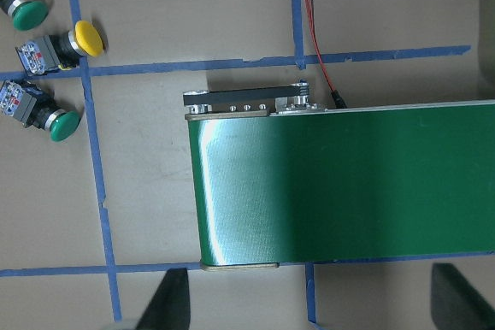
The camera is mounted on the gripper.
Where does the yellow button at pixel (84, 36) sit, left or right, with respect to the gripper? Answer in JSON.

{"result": "left"}

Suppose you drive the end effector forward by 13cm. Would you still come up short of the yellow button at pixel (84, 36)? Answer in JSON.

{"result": true}

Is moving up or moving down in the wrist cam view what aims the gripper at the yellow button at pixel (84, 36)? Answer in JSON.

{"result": "up"}

